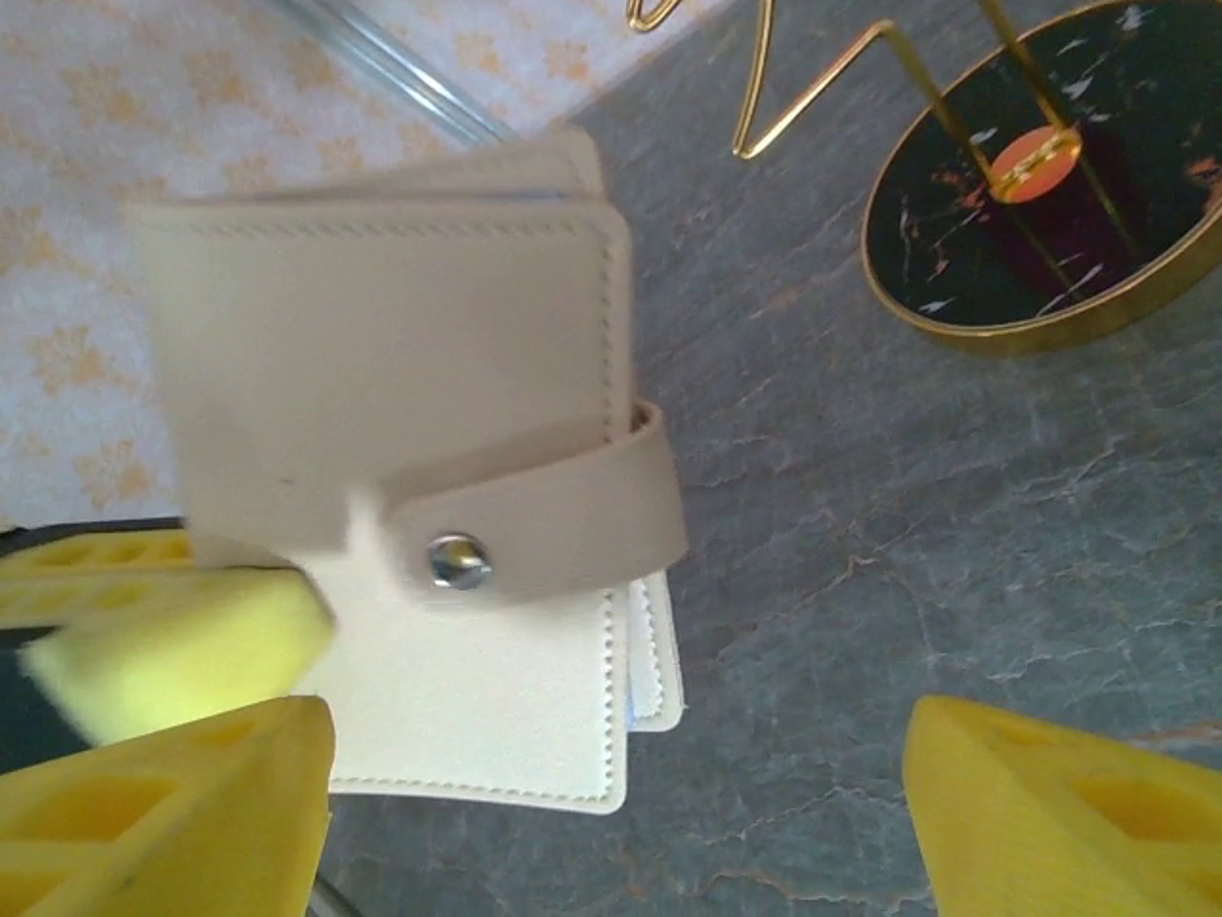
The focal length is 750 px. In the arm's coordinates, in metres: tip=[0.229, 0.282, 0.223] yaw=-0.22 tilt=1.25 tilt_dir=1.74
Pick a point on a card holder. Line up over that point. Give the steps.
Card holder: at (411, 363)
Going straight down, the gripper lands at: (1172, 868)
Gap right in the image ≈ -0.012 m
Gap up in the image ≈ 0.051 m
Image right, in the arm's axes = (cos(yaw), sin(yaw)) = (cos(-0.22), sin(-0.22)) = (0.976, -0.218)
Image up, in the arm's axes = (-sin(yaw), cos(yaw)) = (0.218, 0.976)
Move = gap right · image right + gap up · image up = -0.012 · (0.976, -0.218) + 0.051 · (0.218, 0.976) = (-0.001, 0.052) m
New position = tip + move = (0.229, 0.282) + (-0.001, 0.052) = (0.228, 0.334) m
Distance to move = √((-0.001)² + 0.052²) = 0.052 m
Lined up before the move (within 0.02 m)? 0.052 ≥ 0.02, so no
